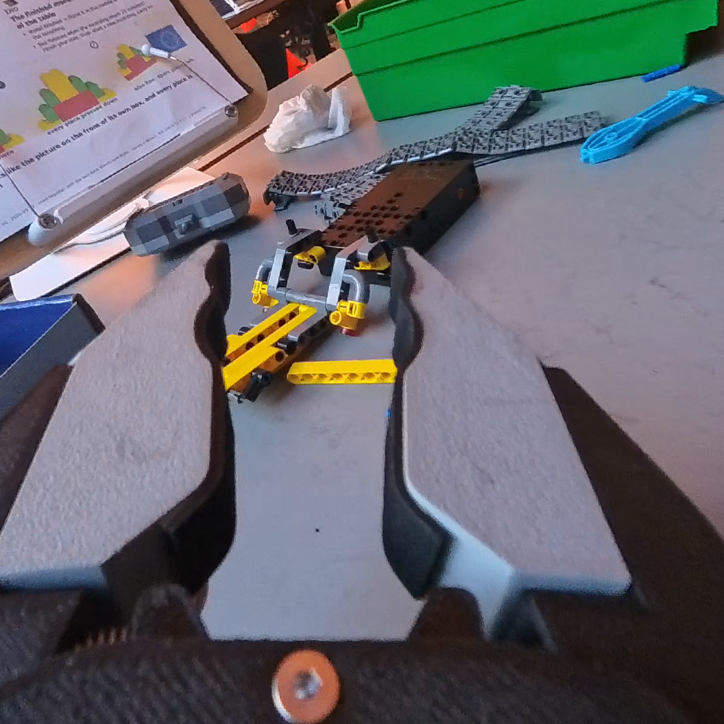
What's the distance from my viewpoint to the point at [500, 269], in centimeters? 29 centimeters
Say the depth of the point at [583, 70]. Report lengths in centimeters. 44 centimeters
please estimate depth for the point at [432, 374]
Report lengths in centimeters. 9 centimeters
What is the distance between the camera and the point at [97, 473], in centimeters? 7 centimeters
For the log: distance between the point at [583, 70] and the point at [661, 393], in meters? 0.34 meters
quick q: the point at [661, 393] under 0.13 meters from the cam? no
